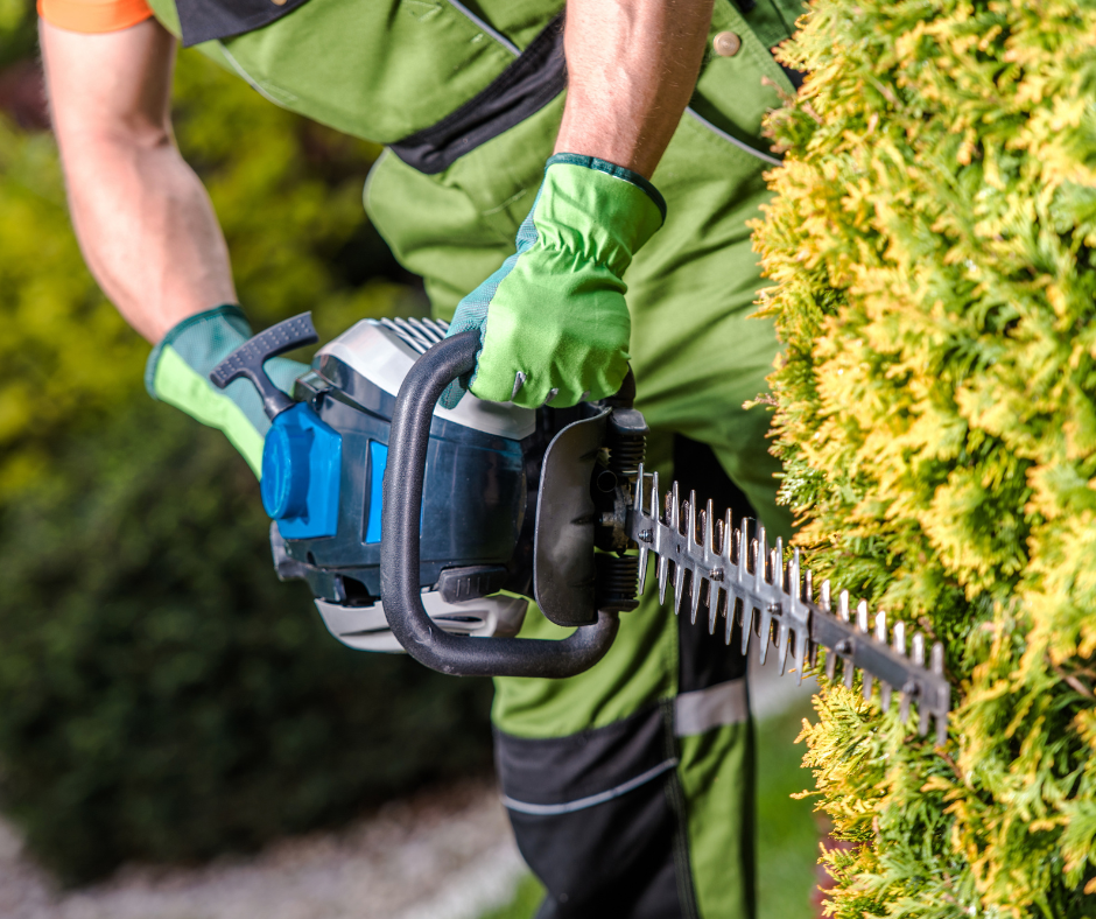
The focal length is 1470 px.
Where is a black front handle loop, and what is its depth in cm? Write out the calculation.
Location: (406, 546)
Opposite edges: (404, 378), (499, 674)
Size in pixels = sqrt((499 - 404)^2 + (674 - 378)^2) = 311 px
Real size: about 22.8 cm
Depth = focal length * real size / size in pixels = 1470 * 22.8 / 311 = 107.8 cm
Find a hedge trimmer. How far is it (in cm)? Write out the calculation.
Location: (520, 524)
Opposite edges: (211, 378), (946, 681)
Size in pixels = sqrt((946 - 211)^2 + (681 - 378)^2) = 795 px
Real size: about 62.2 cm
Depth = focal length * real size / size in pixels = 1470 * 62.2 / 795 = 115.0 cm
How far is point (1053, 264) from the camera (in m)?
0.839
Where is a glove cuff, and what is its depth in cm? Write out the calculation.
Location: (596, 210)
Opposite edges: (540, 190), (657, 231)
Size in pixels = sqrt((657 - 540)^2 + (231 - 190)^2) = 124 px
Real size: about 9.2 cm
Depth = focal length * real size / size in pixels = 1470 * 9.2 / 124 = 109.1 cm
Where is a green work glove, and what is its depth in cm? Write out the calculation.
Location: (561, 290)
Opposite edges: (510, 400), (619, 167)
Size in pixels = sqrt((619 - 510)^2 + (400 - 167)^2) = 257 px
Real size: about 19.2 cm
Depth = focal length * real size / size in pixels = 1470 * 19.2 / 257 = 109.8 cm
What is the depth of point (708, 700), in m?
1.538
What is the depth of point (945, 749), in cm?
91.2
